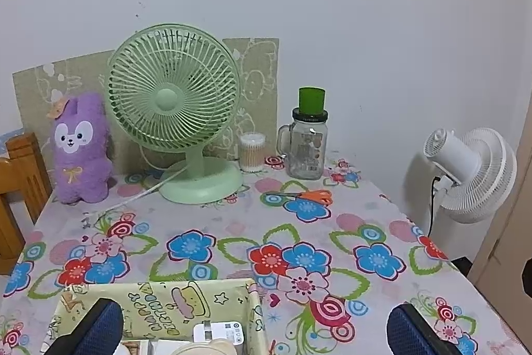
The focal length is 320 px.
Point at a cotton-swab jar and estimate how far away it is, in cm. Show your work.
Pixel: (252, 153)
Edge pixels: (251, 172), (252, 132)
Apparent span = √((252 - 251)² + (172 - 132)²) = 40 px
Physical span ≈ 8.7 cm
Distance from the camera = focal length · physical span / apparent span = 320 · 8.7 / 40 = 69.6 cm
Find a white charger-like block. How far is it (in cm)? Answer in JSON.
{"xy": [220, 332], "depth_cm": 28.5}
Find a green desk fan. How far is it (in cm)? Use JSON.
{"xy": [176, 106], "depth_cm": 44.5}
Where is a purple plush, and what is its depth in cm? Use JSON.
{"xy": [78, 150], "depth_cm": 54.7}
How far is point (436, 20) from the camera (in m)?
0.653
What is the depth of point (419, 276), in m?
0.420
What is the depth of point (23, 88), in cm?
52.5
